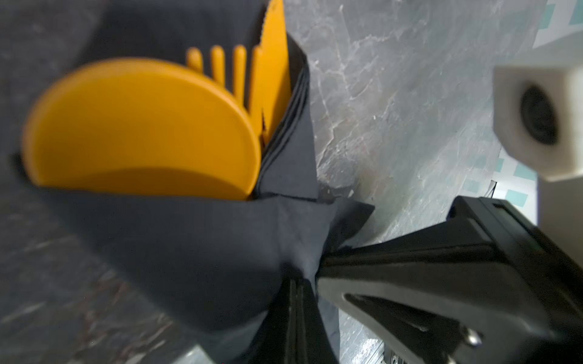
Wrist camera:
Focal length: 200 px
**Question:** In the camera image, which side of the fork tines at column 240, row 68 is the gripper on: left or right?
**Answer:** Right

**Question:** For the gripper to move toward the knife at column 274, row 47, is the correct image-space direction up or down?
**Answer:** Up

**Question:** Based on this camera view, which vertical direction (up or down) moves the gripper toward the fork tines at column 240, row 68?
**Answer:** Up

